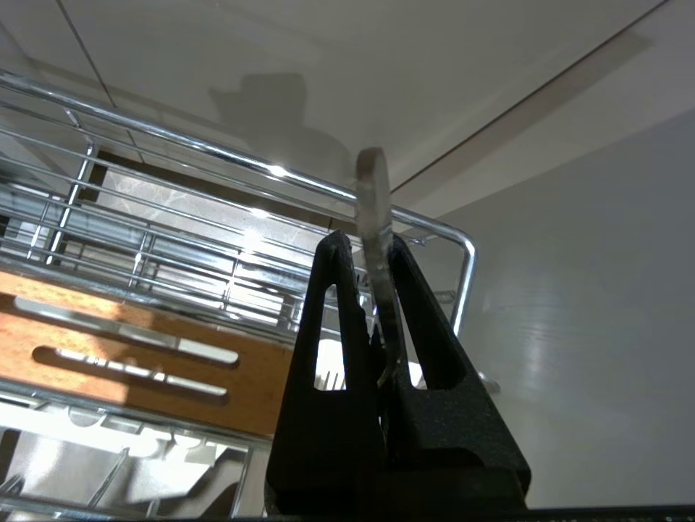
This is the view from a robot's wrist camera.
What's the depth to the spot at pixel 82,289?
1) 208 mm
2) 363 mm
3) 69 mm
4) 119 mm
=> 1) 208 mm
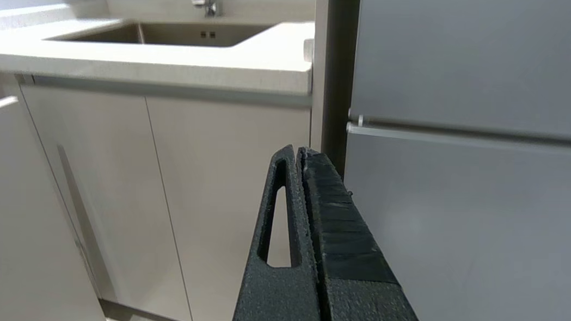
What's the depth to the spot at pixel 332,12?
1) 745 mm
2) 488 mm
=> 2) 488 mm
